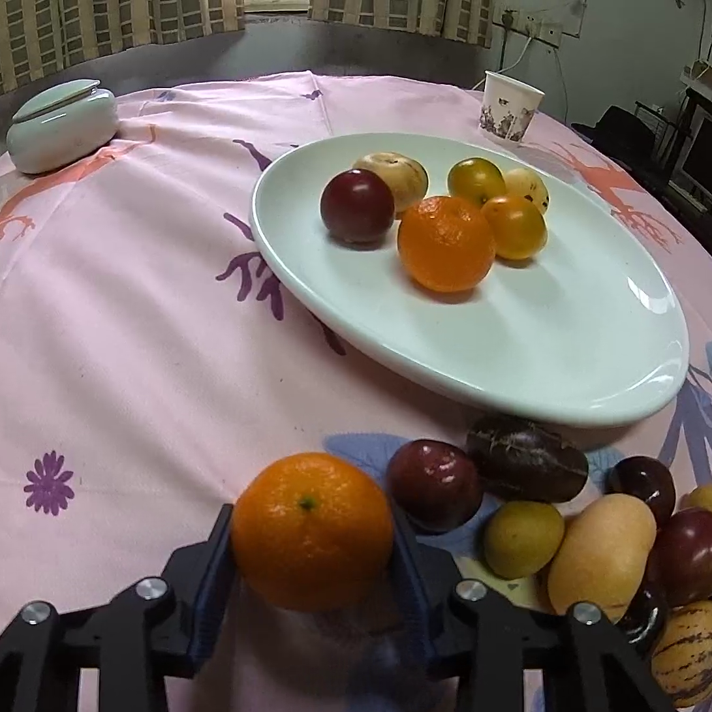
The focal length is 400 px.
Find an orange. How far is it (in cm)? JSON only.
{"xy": [311, 528], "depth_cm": 9.3}
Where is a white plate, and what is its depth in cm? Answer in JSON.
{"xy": [576, 337], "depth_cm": 17.3}
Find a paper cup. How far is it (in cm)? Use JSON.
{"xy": [511, 104], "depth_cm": 30.1}
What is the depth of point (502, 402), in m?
0.116
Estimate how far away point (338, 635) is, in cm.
10.6
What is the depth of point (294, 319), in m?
0.178
